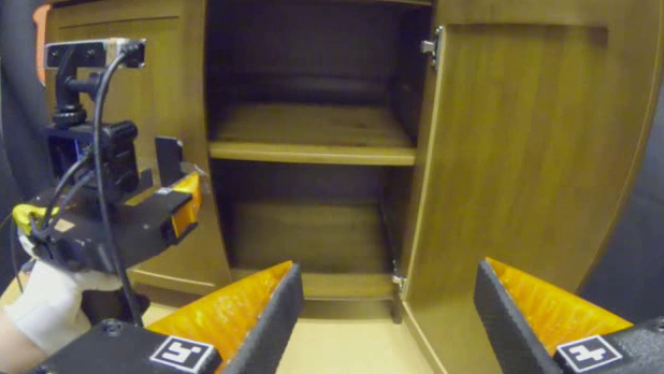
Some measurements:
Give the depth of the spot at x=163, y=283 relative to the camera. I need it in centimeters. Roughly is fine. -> 53 cm
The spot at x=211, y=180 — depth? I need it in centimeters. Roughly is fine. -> 43 cm
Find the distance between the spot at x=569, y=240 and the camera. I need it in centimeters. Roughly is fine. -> 17 cm
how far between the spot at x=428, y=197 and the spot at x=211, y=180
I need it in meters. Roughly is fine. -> 0.28 m
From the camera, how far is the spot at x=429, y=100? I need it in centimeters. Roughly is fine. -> 36 cm
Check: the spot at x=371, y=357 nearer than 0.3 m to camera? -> No
